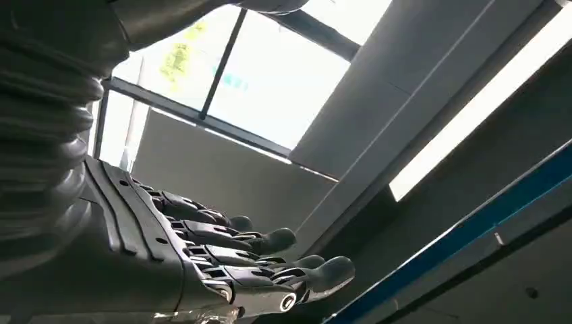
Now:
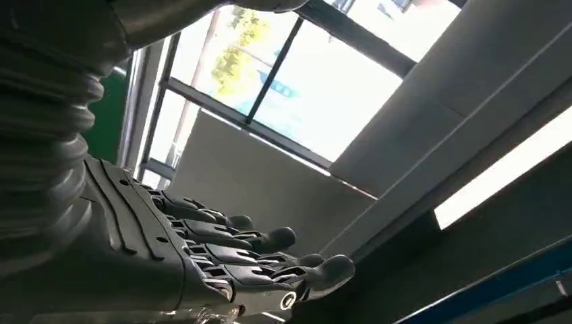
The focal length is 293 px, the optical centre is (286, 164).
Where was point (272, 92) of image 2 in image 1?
[224, 84]
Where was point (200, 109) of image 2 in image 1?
[150, 108]
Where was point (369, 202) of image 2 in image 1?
[331, 184]
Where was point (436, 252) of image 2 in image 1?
[397, 224]
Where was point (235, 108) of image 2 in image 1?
[187, 104]
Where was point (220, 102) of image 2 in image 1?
[170, 99]
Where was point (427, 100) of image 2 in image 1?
[374, 81]
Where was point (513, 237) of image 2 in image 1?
[461, 201]
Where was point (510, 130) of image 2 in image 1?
[450, 103]
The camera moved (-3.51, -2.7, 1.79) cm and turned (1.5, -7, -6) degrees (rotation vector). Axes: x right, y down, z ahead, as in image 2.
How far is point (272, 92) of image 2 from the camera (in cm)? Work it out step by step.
In image 1: (224, 84)
Lens distortion: small
With the camera's turn undone = (224, 84) rotated by (-1.5, 7, 6) degrees = (269, 89)
Disparity in x = 269 - 272 = -3 px, too small to triangulate
Depth: about 295.6 cm
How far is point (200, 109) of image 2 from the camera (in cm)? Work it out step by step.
In image 1: (150, 108)
Lens distortion: small
With the camera's turn undone = (150, 108) rotated by (-1.5, 7, 6) degrees = (198, 107)
Disparity in x = 198 - 200 = -2 px, too small to triangulate
Depth: about 296.7 cm
